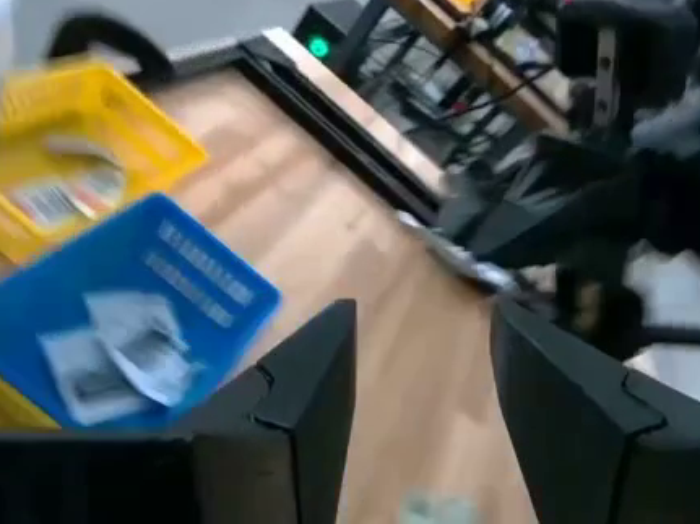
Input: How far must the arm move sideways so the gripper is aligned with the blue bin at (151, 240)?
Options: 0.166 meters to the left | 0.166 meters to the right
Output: 0.166 meters to the left
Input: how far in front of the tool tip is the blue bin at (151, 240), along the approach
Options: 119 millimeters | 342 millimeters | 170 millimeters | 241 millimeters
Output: 241 millimeters
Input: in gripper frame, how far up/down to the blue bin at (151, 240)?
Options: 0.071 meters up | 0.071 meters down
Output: 0.071 meters down
